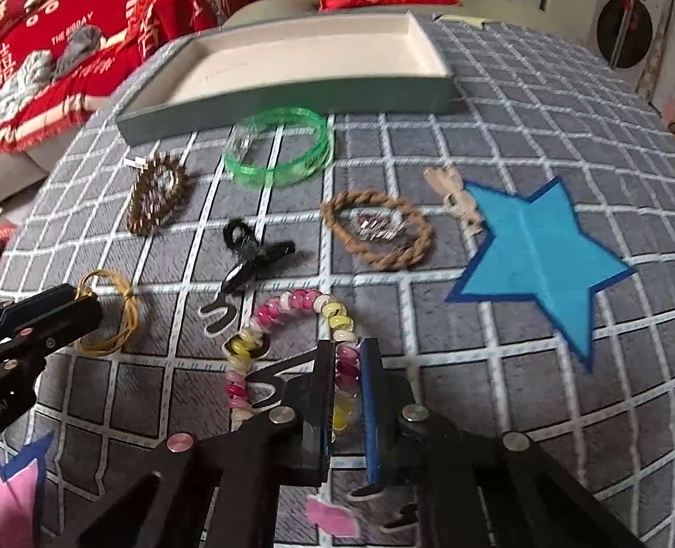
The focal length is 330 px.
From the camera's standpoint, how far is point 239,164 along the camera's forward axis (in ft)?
0.648

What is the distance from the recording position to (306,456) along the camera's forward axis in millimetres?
63

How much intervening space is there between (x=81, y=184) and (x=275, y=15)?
0.680m

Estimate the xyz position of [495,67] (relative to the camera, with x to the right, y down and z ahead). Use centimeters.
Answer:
(17.3, -22.7, 28.1)

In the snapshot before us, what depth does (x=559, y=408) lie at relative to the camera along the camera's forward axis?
0.390 ft

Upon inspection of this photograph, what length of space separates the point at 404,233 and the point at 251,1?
5.094ft

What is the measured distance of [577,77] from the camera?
0.280 meters

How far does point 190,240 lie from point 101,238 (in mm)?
87

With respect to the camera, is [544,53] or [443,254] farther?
[544,53]

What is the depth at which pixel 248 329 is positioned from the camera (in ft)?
0.479

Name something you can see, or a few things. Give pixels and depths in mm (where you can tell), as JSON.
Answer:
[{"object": "rope bracelet", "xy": [379, 228]}, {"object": "black clip", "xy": [250, 251], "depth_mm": 159}, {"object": "blue felt star", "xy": [535, 251], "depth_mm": 162}]

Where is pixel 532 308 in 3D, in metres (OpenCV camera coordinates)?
(0.099, 0.018, 0.146)

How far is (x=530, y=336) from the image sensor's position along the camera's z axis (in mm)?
139

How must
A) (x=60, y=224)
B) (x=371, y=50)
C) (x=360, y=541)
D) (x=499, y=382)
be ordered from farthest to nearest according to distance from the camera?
(x=371, y=50) → (x=60, y=224) → (x=499, y=382) → (x=360, y=541)

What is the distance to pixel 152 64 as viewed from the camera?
0.373m

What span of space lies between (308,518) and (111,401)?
0.117 meters

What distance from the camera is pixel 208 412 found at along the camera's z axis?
0.441 ft

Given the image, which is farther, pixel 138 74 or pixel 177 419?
pixel 138 74
